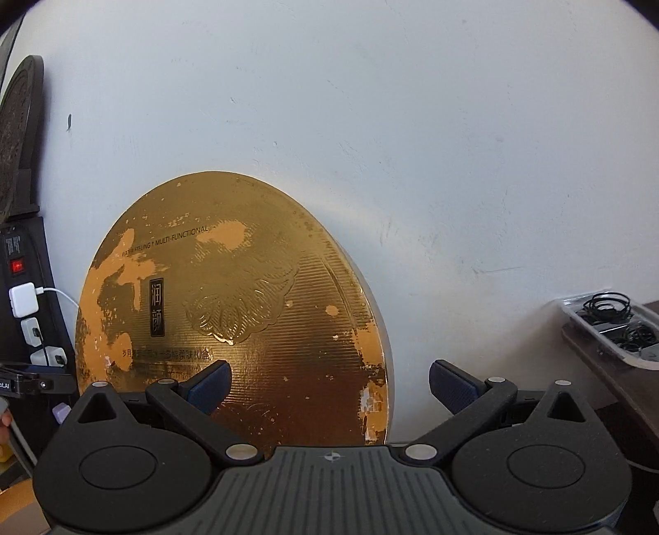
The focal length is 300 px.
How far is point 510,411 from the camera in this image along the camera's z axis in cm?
7.8

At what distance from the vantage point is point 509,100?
0.696ft

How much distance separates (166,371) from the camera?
22.3 cm

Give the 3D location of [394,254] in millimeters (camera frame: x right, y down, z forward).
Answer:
(56, -32, 277)

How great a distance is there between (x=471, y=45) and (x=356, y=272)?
0.832 ft

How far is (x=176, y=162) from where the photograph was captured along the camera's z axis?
301 mm

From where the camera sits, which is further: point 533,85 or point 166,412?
point 533,85

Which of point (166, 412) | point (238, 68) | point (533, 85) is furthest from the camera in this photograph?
point (238, 68)

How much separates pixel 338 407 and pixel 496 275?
187 millimetres

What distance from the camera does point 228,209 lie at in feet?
0.758

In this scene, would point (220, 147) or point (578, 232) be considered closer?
point (578, 232)

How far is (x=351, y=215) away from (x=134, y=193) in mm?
285

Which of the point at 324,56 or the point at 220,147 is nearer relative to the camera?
the point at 324,56

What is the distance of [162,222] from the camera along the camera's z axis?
0.240m

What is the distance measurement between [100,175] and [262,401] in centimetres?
40.2

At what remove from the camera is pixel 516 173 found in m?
0.231

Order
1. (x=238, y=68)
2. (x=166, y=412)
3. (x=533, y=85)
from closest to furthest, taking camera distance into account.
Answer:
(x=166, y=412)
(x=533, y=85)
(x=238, y=68)

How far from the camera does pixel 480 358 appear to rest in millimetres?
281

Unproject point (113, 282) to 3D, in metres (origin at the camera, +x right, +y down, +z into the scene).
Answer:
(-0.218, -0.007, 0.246)

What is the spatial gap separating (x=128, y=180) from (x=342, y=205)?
0.291 meters

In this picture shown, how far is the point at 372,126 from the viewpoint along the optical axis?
25.0cm

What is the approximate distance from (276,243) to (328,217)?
0.079 metres

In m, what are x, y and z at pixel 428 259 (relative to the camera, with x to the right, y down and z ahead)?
(0.086, -0.027, 0.271)
